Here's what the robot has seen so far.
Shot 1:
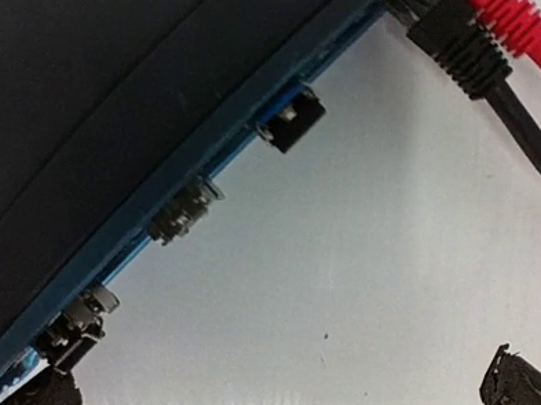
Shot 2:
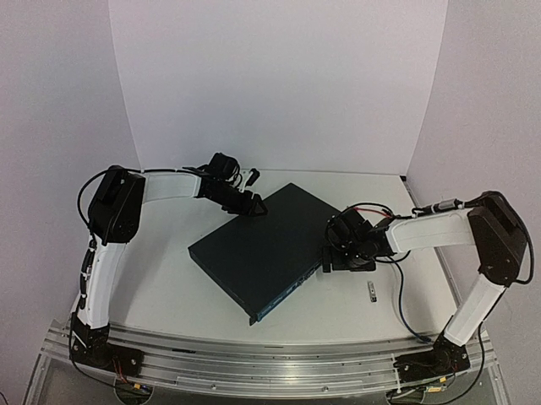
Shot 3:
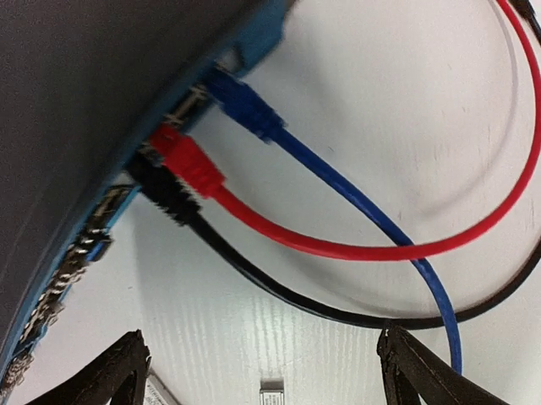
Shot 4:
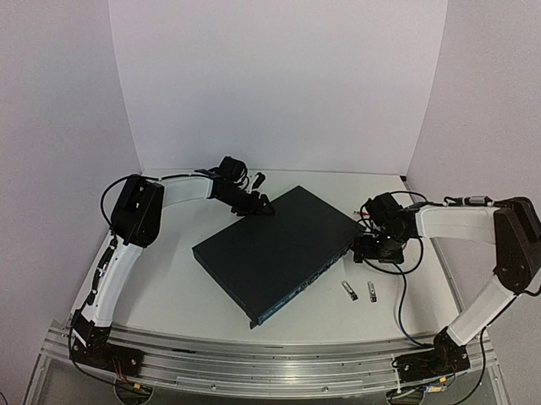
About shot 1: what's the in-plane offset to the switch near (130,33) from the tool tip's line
0.03 metres to the left, then 0.07 metres up.
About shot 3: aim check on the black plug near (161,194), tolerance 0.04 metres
No.
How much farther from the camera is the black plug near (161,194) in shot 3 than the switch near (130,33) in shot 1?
0.02 metres.
